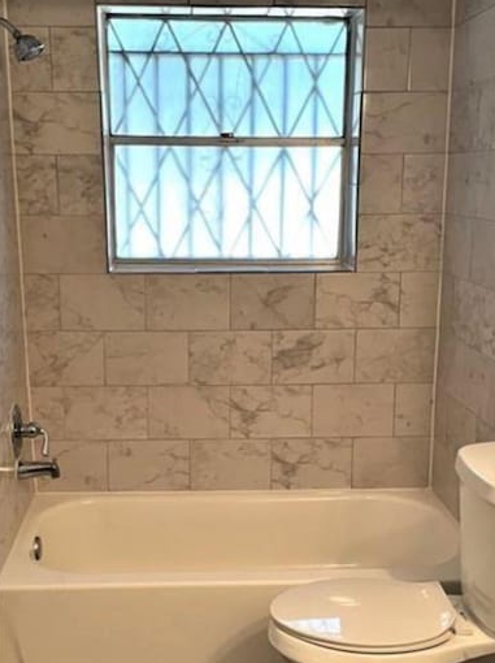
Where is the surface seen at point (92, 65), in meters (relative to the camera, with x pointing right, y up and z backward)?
(-0.51, 0.88, -2.89)

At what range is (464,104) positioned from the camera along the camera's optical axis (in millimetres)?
2868

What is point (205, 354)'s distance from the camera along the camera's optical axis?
3096 millimetres

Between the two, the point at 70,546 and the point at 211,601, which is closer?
the point at 211,601

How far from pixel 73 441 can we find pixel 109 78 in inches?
50.7

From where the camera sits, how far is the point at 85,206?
297 cm

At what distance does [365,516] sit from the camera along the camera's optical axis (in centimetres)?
317

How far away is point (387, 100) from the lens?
2991 mm

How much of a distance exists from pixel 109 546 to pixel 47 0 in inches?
73.7

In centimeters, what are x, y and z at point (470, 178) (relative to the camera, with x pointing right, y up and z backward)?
(71, 48, -280)

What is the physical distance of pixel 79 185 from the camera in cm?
296

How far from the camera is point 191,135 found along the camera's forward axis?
308cm

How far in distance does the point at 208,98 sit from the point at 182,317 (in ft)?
2.54

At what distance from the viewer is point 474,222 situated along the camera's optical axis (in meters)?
2.76

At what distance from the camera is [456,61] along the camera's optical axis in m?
2.94

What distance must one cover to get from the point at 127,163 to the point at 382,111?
0.90 m

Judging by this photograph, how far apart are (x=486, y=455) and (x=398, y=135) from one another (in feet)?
4.23

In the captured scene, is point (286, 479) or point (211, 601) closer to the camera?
point (211, 601)

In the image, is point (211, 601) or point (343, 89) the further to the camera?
point (343, 89)

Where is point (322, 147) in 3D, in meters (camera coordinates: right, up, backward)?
(0.27, 0.65, -3.13)

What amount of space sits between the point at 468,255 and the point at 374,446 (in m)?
0.81
